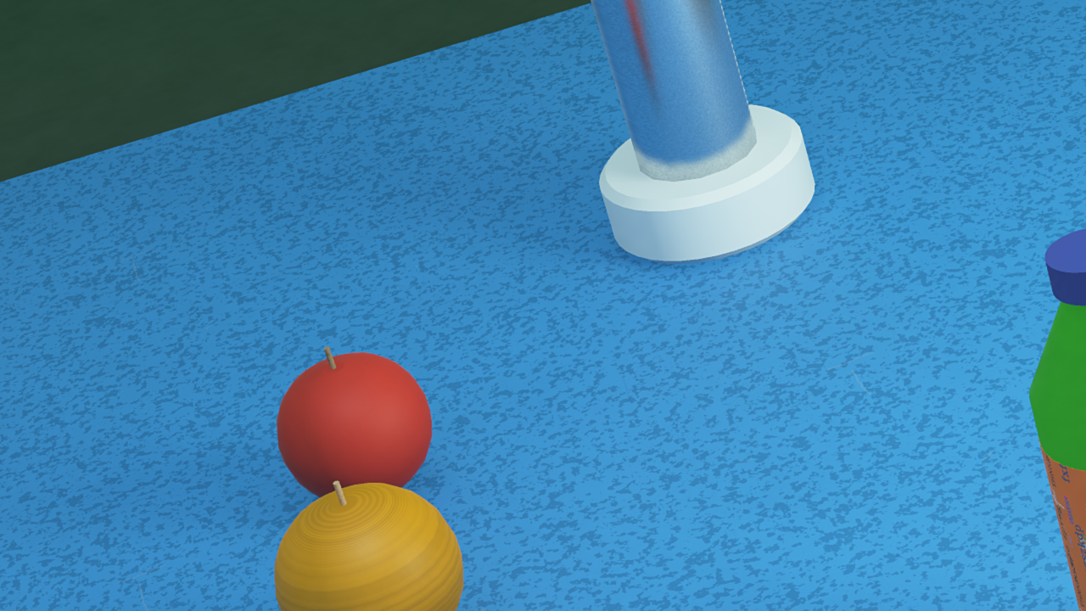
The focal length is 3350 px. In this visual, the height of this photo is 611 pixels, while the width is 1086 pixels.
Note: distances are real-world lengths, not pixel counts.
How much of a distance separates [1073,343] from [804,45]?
0.64 m

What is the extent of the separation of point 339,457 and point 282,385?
0.16 metres

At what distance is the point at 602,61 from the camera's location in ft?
5.91

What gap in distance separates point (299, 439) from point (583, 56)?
0.45m

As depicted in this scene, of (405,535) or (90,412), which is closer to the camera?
(405,535)

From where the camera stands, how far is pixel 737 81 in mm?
1568

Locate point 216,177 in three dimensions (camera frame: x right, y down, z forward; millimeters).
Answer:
(-176, -69, 1806)

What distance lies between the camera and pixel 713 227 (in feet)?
5.11

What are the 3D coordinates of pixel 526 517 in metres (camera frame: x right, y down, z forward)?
(-0.007, 0.089, 1.417)

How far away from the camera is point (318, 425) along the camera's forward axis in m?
1.43

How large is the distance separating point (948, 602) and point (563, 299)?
13.81 inches

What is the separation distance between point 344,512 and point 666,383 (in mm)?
215

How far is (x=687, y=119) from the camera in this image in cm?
155.5

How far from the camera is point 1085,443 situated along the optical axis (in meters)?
1.14

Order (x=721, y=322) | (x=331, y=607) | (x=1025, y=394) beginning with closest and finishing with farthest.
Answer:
(x=331, y=607) < (x=1025, y=394) < (x=721, y=322)

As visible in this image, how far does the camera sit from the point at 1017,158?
5.175 feet

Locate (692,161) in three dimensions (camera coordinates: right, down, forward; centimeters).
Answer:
(7.0, -6.7, 156.6)

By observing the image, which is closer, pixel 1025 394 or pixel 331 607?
pixel 331 607

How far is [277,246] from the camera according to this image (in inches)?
67.40

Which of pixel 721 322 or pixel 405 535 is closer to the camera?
pixel 405 535

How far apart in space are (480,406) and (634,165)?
161 millimetres

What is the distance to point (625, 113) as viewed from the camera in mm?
1576

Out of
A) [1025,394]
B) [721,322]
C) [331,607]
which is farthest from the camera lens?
[721,322]
